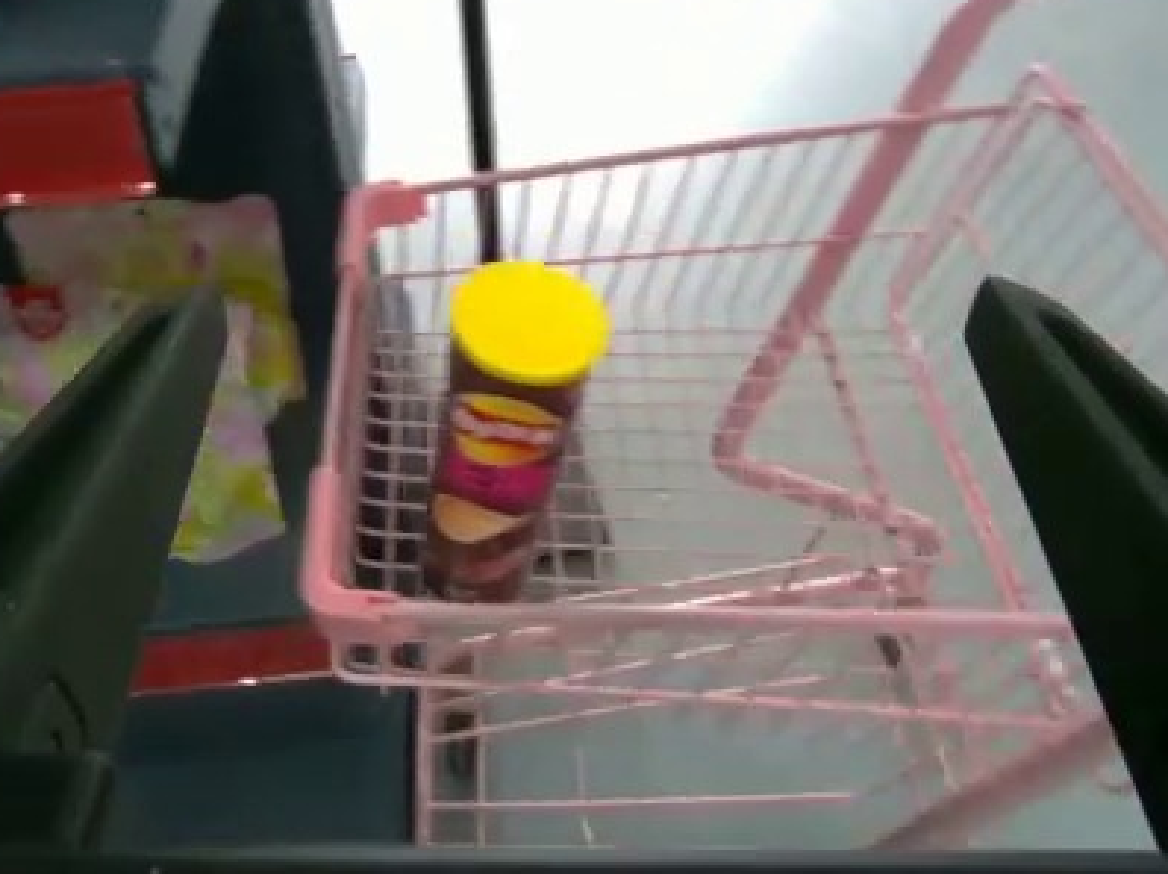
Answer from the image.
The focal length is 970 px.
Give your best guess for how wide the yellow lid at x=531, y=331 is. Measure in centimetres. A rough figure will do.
7 centimetres
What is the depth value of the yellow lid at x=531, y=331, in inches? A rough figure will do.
16 inches
